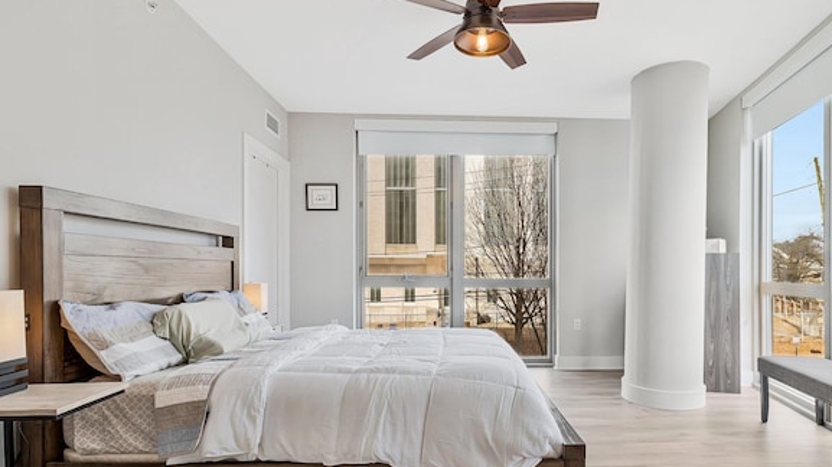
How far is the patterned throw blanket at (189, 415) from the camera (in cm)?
180.5
